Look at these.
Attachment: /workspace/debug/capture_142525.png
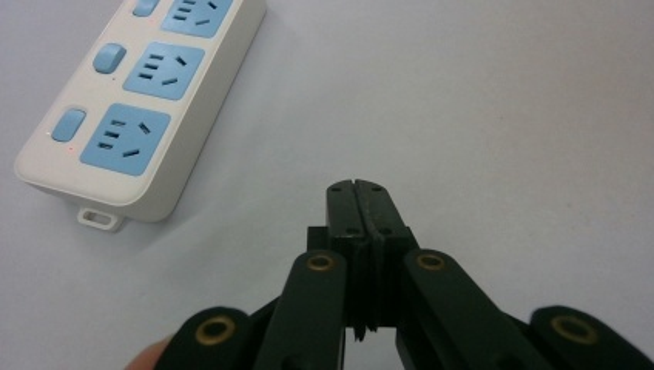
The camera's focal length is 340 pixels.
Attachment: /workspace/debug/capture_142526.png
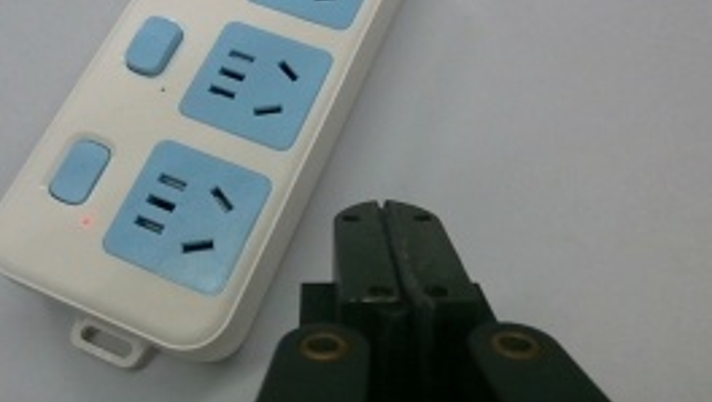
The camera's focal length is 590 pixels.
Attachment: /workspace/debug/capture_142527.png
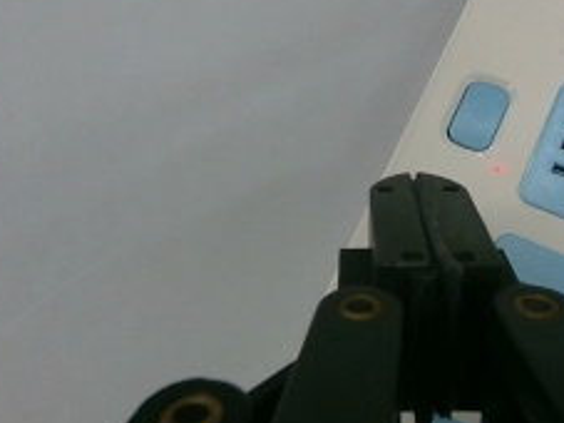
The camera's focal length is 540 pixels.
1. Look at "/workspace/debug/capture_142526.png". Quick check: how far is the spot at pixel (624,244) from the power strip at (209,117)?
12.9 centimeters
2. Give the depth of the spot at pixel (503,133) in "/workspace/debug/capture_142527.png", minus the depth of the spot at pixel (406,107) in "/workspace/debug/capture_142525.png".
-7.0 centimeters
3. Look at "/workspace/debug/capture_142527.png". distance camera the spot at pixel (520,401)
6.1 centimeters
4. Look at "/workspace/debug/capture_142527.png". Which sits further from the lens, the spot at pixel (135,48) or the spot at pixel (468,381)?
the spot at pixel (135,48)
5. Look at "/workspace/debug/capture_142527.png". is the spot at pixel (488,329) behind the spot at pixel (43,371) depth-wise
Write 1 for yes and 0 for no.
0
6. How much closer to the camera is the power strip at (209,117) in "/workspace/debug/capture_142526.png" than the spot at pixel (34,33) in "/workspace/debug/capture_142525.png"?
7.1 centimeters
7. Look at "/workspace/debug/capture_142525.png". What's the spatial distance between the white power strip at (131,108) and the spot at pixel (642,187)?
26.1 centimeters
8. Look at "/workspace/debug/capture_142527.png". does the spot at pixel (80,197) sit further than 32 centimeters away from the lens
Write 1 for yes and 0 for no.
0
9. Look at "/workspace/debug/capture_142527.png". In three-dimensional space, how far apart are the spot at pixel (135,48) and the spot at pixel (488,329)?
17.3 centimeters
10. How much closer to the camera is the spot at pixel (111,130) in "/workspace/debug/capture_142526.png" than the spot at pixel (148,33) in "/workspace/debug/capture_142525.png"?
2.6 centimeters
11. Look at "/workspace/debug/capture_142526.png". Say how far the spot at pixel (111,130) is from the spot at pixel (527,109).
13.0 centimeters
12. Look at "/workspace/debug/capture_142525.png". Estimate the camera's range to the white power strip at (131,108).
16.5 centimeters
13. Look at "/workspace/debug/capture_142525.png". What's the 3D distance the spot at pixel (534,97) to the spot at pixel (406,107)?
7.5 centimeters
